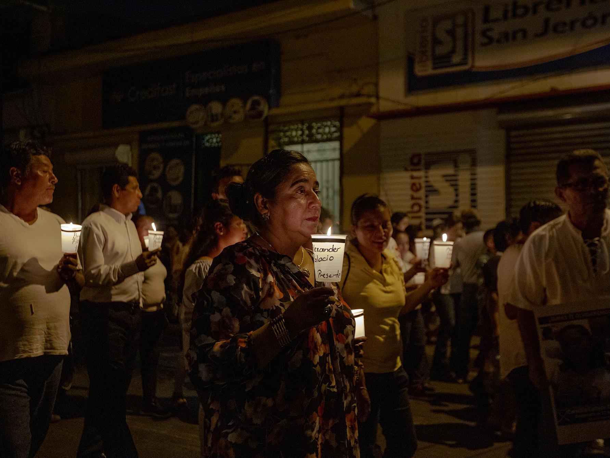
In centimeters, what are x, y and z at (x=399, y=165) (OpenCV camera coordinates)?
(212, -142, 1417)

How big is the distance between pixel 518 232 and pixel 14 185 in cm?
423

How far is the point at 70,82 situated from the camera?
2111cm

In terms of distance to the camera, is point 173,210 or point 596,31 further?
point 173,210

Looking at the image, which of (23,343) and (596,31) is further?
(596,31)

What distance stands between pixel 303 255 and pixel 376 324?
179 cm

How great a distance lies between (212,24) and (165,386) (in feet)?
39.1

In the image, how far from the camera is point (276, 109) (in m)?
16.1

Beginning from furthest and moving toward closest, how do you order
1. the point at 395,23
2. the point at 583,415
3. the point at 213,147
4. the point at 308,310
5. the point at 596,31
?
the point at 213,147 > the point at 395,23 > the point at 596,31 > the point at 583,415 > the point at 308,310

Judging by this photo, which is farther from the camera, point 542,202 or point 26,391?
point 542,202

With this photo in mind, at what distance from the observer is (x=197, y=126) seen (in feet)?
57.0

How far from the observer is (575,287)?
11.7 feet

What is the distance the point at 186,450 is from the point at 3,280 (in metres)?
2.69

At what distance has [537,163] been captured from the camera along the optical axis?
40.9ft

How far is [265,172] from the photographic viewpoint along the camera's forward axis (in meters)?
2.41

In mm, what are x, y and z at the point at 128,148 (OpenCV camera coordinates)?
(-5371, -2452, 19292)

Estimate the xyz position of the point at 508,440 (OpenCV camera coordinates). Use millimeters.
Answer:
(1939, 2007, 5977)

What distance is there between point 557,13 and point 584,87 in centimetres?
155

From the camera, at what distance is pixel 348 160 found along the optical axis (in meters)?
15.0

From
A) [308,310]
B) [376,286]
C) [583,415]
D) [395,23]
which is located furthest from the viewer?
[395,23]

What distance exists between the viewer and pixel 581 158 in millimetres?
3517

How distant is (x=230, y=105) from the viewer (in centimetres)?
1682

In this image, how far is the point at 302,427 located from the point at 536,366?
75.5 inches
